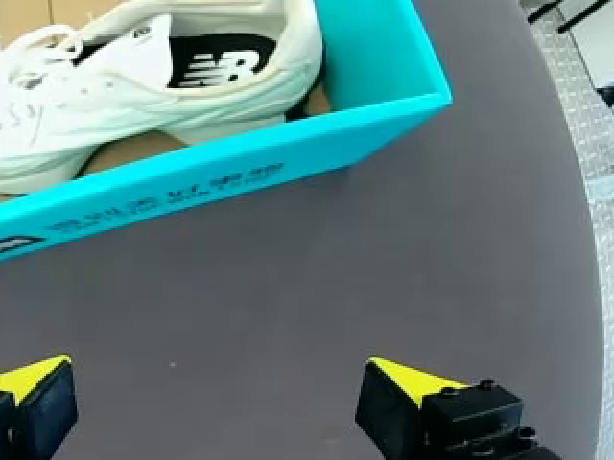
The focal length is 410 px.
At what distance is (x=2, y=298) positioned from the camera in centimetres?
24.7

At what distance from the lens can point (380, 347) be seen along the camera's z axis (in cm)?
32.7

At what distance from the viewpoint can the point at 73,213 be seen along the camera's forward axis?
0.175 meters

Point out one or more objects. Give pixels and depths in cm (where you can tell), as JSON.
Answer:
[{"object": "white shoe", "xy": [96, 83], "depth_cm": 17.3}, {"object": "teal shoebox", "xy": [133, 209]}]

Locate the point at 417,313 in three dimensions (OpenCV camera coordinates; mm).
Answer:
(97, 71, 338)

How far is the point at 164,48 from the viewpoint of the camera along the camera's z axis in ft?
0.611

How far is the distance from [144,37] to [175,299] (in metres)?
0.186

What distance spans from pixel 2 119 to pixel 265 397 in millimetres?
274

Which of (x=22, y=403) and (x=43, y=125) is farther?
(x=43, y=125)

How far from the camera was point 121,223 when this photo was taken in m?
0.259

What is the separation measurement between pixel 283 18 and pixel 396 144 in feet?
0.524

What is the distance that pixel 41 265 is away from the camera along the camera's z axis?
0.849 feet

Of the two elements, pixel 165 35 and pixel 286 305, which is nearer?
pixel 165 35

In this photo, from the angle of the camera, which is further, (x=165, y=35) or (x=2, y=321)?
(x=2, y=321)

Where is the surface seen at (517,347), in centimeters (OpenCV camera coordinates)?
(22.4, 12.0, 36.9)

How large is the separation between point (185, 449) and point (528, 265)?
0.367m

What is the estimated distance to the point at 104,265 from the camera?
10.73 inches

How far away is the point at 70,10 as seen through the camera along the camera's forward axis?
0.266 m
